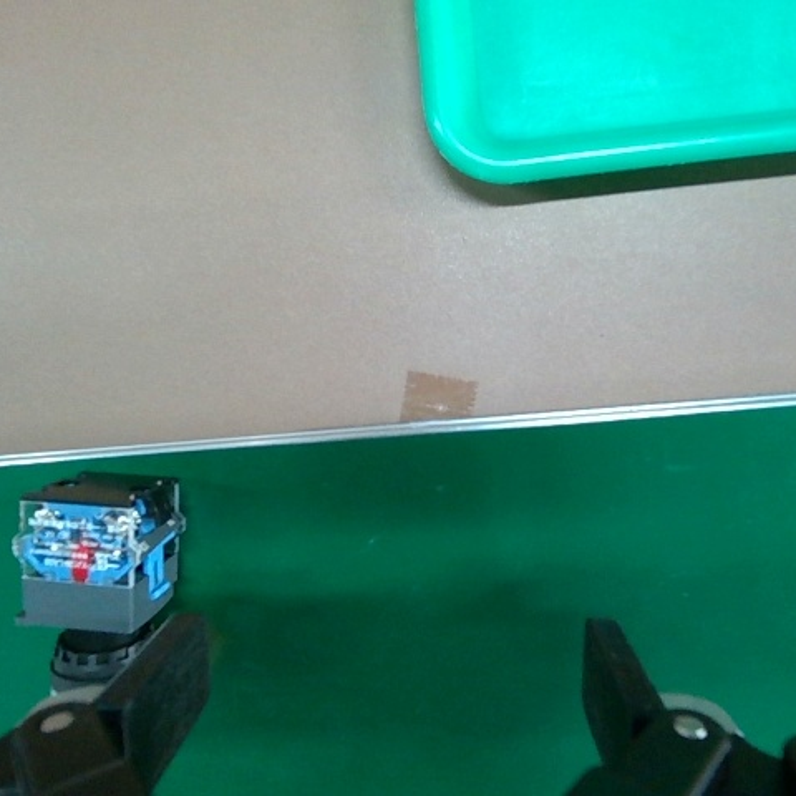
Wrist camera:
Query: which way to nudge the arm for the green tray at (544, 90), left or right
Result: right
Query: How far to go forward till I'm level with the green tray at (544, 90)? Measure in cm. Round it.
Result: approximately 11 centimeters
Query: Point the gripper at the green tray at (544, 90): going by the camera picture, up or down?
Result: up
